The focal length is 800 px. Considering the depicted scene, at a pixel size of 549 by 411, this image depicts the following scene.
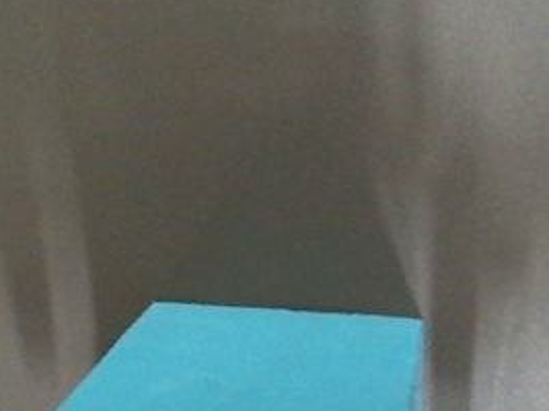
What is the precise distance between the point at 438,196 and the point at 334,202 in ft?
0.070

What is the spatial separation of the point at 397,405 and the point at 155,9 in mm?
91

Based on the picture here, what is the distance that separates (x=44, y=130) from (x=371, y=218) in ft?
0.242

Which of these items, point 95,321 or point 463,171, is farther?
point 95,321

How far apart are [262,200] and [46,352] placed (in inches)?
2.69

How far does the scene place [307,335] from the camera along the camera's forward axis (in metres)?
0.158

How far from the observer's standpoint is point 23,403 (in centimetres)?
19.8

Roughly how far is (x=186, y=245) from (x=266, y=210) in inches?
0.80

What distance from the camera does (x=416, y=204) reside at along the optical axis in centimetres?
16.0

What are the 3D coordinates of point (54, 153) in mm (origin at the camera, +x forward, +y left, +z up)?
(177, 48, 11)

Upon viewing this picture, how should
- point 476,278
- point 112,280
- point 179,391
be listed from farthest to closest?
point 112,280 → point 476,278 → point 179,391

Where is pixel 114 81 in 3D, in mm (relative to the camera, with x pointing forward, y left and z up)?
(169, 33, 26)

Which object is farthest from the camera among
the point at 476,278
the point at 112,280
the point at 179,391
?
the point at 112,280

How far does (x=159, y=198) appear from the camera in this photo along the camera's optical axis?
174mm

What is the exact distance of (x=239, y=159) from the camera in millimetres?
167

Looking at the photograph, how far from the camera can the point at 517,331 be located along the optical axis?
16.1cm

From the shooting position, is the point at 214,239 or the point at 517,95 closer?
the point at 517,95

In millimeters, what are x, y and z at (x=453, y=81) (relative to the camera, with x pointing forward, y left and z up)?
(152, -34, 24)

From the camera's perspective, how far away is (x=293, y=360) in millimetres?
147

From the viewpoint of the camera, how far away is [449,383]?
16.8 centimetres

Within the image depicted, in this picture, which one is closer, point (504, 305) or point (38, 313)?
point (504, 305)

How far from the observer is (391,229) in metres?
0.163
